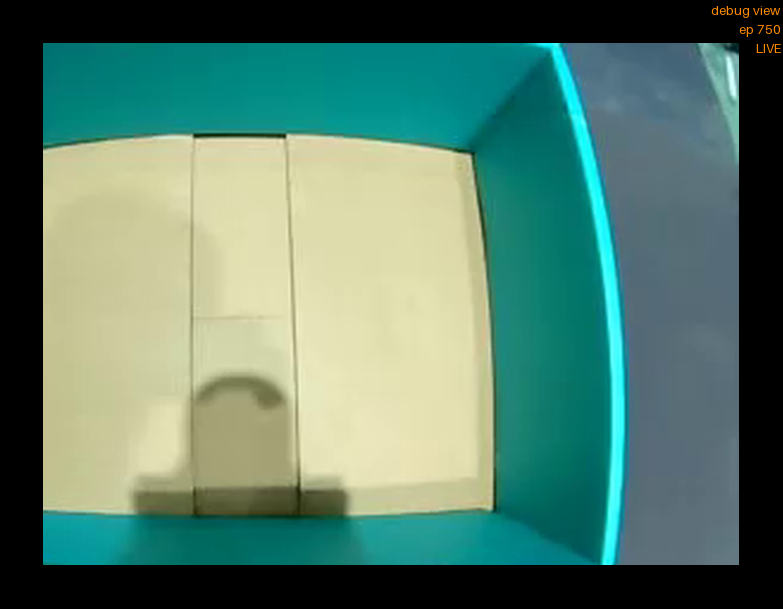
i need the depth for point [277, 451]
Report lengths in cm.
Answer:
31.3 cm.
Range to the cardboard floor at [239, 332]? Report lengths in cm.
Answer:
32.0 cm.
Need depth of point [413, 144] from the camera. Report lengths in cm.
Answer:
37.6 cm.
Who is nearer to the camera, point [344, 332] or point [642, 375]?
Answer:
Point [344, 332].
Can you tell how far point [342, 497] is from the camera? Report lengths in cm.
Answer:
31.9 cm.
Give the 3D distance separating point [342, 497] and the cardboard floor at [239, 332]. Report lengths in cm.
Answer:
13.0 cm.
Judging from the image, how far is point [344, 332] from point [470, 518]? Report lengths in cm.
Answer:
15.3 cm.
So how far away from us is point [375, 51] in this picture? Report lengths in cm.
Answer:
27.1 cm.
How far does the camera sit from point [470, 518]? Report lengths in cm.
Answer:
31.9 cm.
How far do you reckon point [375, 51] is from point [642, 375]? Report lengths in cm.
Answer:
33.5 cm.
